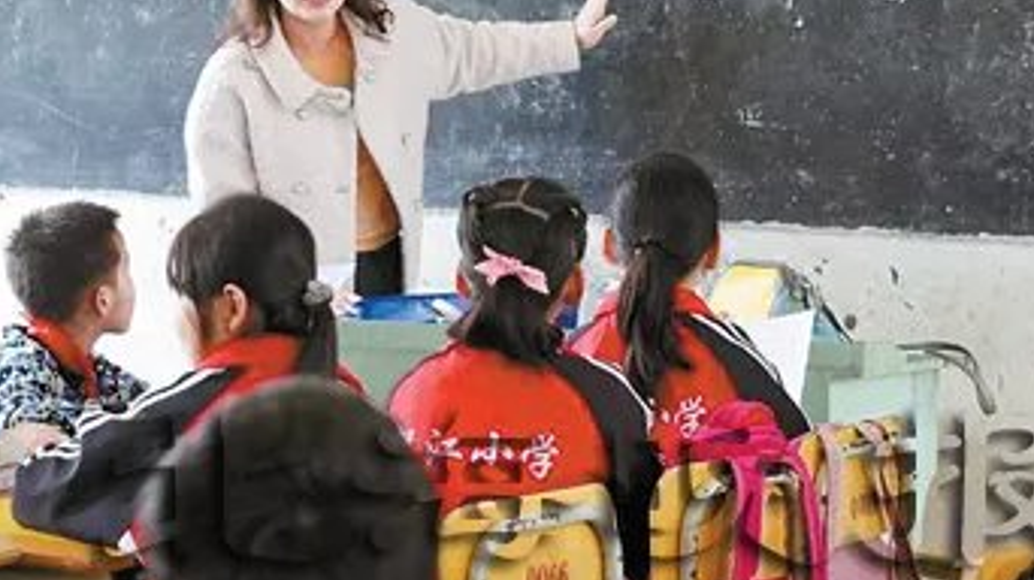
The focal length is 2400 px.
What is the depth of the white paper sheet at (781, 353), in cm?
352.5
